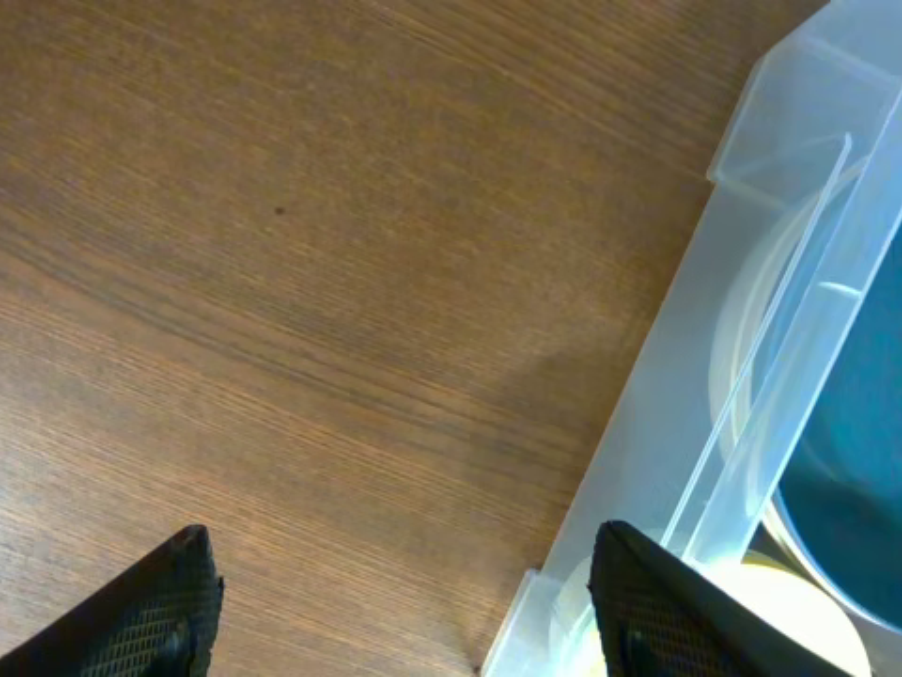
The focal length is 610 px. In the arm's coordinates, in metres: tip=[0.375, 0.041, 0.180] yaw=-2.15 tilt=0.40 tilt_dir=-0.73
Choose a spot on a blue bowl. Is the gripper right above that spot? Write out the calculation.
Blue bowl: pixel (895, 480)
Where the gripper would land: (383, 386)
Offset right in the picture ≈ 0.235 m
Offset up in the picture ≈ -0.040 m
Picture right, in the arm's axes = (cos(yaw), sin(yaw)) = (cos(-2.15), sin(-2.15)) = (-0.547, -0.837)
Picture up, in the arm's axes = (-sin(yaw), cos(yaw)) = (0.837, -0.547)
Move = offset right × picture right + offset up × picture up = 0.235 × (-0.547, -0.837) + (-0.040) × (0.837, -0.547) = (-0.162, -0.175) m
Goal = tip + move = (0.375, 0.041) + (-0.162, -0.175) = (0.213, -0.134) m
Length of the move = √((-0.162)² + (-0.175)²) = 0.238 m
Lined up (within 0.02 m)? 0.238 ≥ 0.02, so no
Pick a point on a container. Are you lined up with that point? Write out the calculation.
Container: pixel (737, 431)
Where the gripper would land: (383, 386)
Offset right in the picture ≈ 0.100 m
Offset up in the picture ≈ 0.003 m
Picture right, in the arm's axes = (cos(yaw), sin(yaw)) = (cos(-2.15), sin(-2.15)) = (-0.547, -0.837)
Picture up, in the arm's axes = (-sin(yaw), cos(yaw)) = (0.837, -0.547)
Move = offset right × picture right + offset up × picture up = 0.100 × (-0.547, -0.837) + 0.003 × (0.837, -0.547) = (-0.052, -0.085) m
Goal = tip + move = (0.375, 0.041) + (-0.052, -0.085) = (0.323, -0.044) m
Length of the move = √((-0.052)² + (-0.085)²) = 0.100 m
Lined up (within 0.02 m)? 0.100 ≥ 0.02, so no
